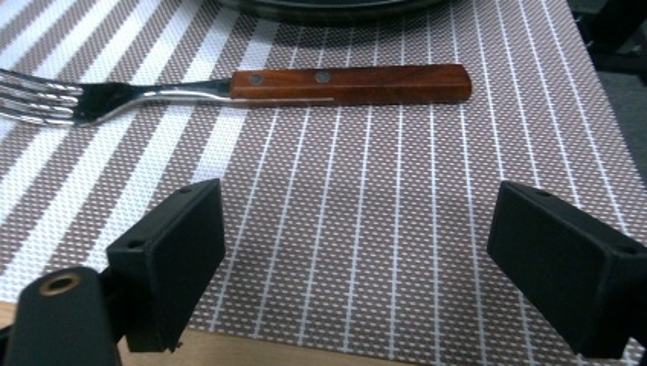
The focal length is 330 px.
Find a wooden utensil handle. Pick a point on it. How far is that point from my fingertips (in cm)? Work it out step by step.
Where the fingertips would meet: at (348, 208), depth ≈ 11.2 cm
Wooden utensil handle: at (414, 84), depth ≈ 13.4 cm
Ahead = object depth - fingertip depth = 13.4 - 11.2 = 2.2 cm
Right of the fingertips ≈ 2.8 cm
Down from the fingertips ≈ -4.8 cm
Total distance = √(ahead² + right² + down²) = √(2.2² + 2.8² + (-4.8)²) = 6.0 cm
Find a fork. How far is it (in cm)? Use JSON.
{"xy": [41, 101], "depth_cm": 13.7}
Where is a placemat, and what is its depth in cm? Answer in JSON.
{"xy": [357, 273], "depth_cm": 10.3}
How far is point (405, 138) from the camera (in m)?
0.131
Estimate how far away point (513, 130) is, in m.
0.134
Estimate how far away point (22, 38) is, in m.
0.161
